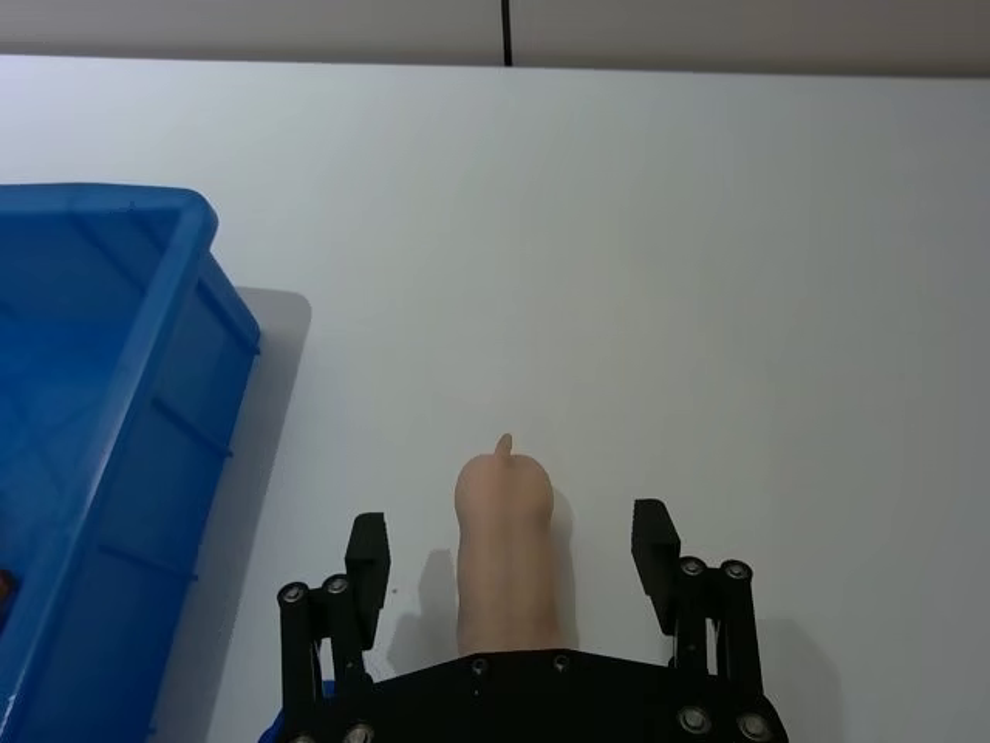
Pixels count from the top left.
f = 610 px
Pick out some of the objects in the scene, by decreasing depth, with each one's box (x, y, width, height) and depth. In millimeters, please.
1. blue plastic bin: [0, 184, 260, 559]; 181 mm
2. beige rubber toy: [455, 433, 107, 222]; 175 mm

